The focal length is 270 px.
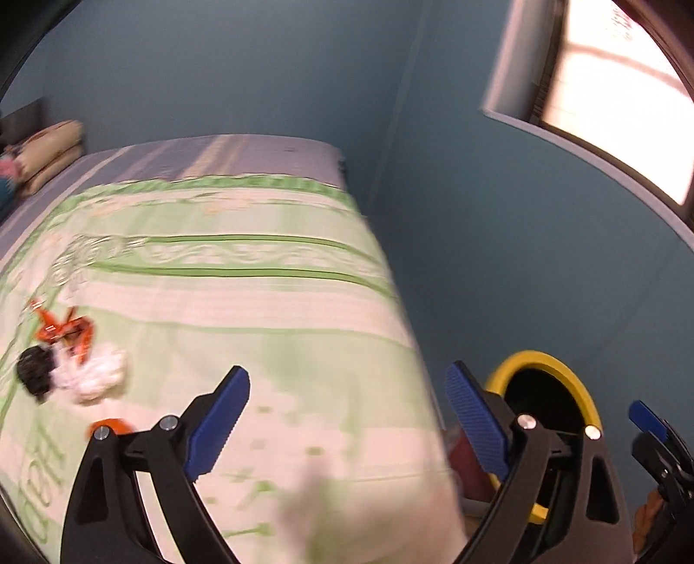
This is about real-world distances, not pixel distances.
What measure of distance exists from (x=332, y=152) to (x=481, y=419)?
4.325 feet

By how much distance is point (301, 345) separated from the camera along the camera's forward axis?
29.8cm

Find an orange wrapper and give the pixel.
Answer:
[65, 332]

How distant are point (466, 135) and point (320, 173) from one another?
0.520 metres

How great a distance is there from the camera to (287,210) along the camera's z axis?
503 millimetres

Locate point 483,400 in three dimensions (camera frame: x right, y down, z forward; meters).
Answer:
(0.049, 0.037, 0.080)

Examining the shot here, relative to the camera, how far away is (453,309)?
0.812 metres

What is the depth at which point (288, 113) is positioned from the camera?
3.889 ft

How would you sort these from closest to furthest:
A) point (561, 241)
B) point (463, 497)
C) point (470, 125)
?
point (463, 497) → point (561, 241) → point (470, 125)

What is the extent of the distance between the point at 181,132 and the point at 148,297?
4.635ft

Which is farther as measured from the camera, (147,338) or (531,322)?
(531,322)

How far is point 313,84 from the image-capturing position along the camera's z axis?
1.082 metres

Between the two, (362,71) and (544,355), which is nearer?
(544,355)

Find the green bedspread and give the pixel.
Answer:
(260,304)

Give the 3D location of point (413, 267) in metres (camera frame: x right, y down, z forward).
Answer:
(0.279, -0.118, 1.090)

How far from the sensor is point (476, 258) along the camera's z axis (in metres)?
0.704

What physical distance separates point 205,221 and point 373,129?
1.255 meters

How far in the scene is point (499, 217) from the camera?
1.989 feet

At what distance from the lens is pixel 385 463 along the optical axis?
0.215m
